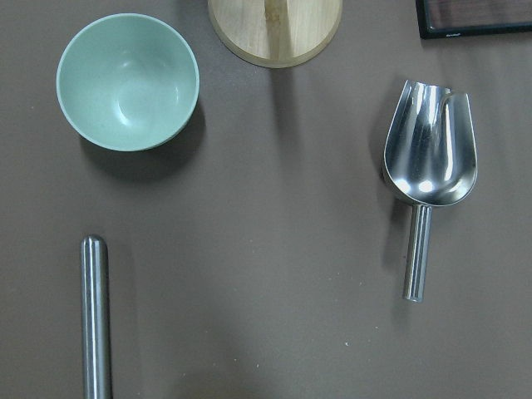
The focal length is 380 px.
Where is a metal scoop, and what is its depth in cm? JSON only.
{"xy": [427, 157], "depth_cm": 40.7}
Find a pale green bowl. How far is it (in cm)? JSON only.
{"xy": [127, 82], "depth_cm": 41.5}
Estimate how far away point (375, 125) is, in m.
0.431
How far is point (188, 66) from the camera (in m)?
0.381
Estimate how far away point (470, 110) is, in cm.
43.7
